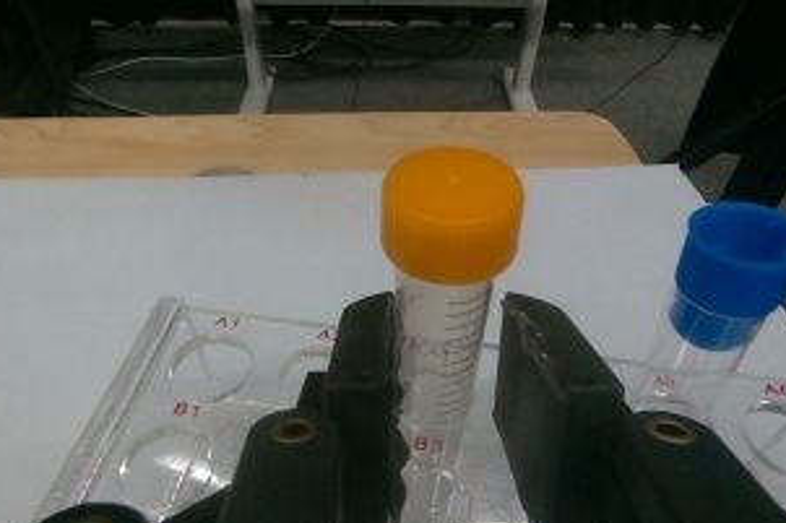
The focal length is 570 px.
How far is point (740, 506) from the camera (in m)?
0.056
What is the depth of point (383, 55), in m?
1.818
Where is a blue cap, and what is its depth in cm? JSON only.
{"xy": [748, 253], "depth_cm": 8.4}
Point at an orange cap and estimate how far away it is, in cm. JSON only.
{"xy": [451, 188], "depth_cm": 7.2}
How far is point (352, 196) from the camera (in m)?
0.278
